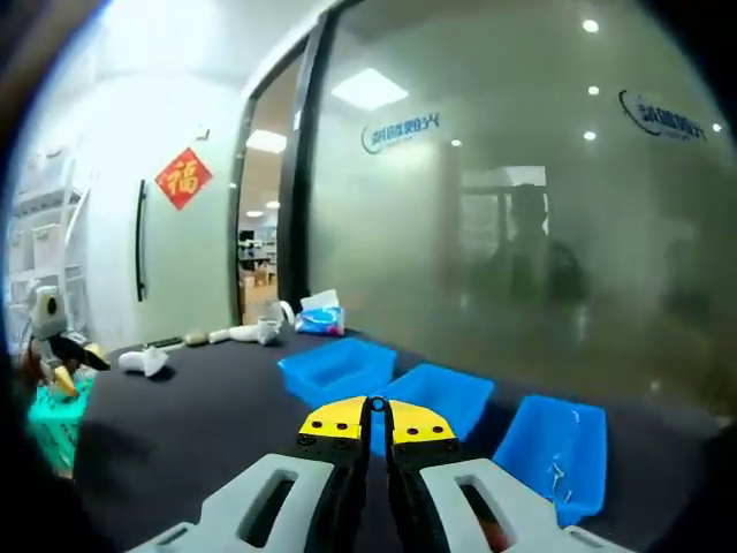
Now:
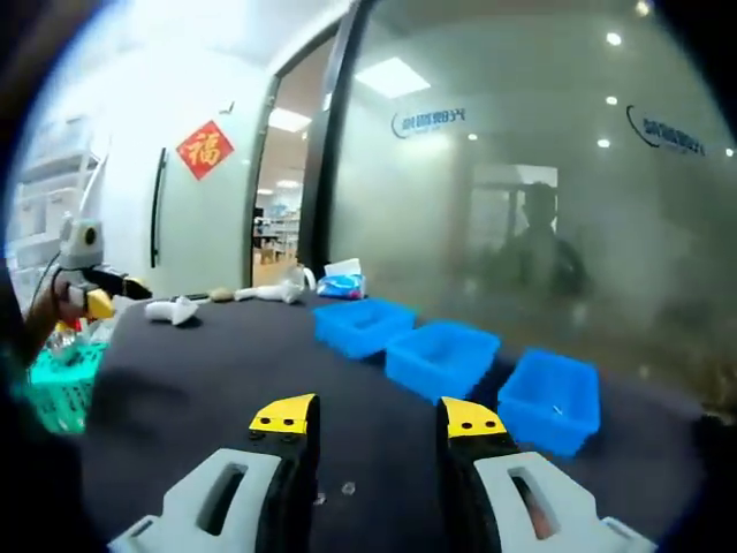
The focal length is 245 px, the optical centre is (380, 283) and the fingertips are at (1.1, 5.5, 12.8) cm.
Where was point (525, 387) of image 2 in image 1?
[524, 442]
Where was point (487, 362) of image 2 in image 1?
[480, 407]
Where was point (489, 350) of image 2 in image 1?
[482, 396]
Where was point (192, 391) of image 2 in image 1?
[165, 448]
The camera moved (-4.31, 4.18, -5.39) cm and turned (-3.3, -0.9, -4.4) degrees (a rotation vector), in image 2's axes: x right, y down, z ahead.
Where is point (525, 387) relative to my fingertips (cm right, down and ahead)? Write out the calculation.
Match in image 1: (524, 442)
Lens distortion: too large to triangulate
Depth ≈ 28.2 cm
Right of the camera ≈ 20.8 cm
Down from the camera ≈ 14.9 cm
Offset = (right, down, depth) − fingertips = (20.8, 14.9, 28.2) − (1.1, 5.5, 12.8) = (19.7, 9.4, 15.4) cm
If I closed now, would that point be between the fingertips? no
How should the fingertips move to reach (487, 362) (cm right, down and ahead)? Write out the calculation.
Match in image 1: (480, 407)
Lens distortion: too large to triangulate
Depth ≈ 30.7 cm
Right of the camera ≈ 15.0 cm
Down from the camera ≈ 11.0 cm
Offset = (right, down, depth) − fingertips = (15.0, 11.0, 30.7) − (1.1, 5.5, 12.8) = (13.9, 5.5, 17.9) cm
If I closed now, would that point be between the fingertips? no
